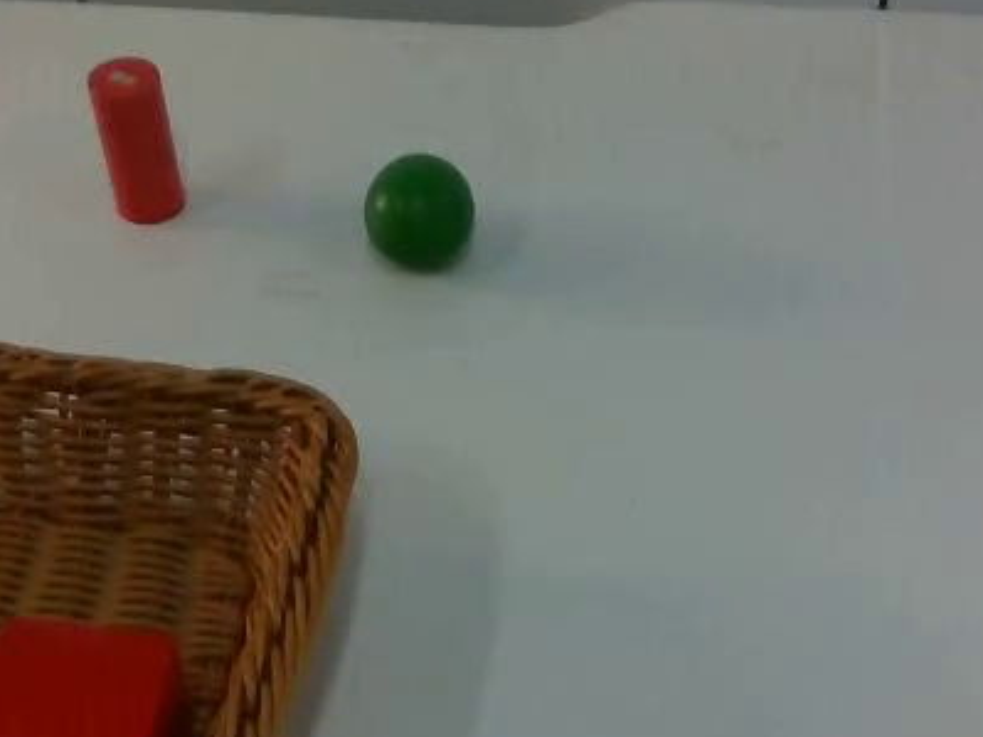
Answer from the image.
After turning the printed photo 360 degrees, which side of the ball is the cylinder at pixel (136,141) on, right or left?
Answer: Left.
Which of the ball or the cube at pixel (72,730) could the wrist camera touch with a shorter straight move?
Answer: The cube.
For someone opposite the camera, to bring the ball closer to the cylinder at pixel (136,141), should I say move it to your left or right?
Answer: Right.
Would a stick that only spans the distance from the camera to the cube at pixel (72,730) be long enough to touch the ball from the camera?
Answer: No.
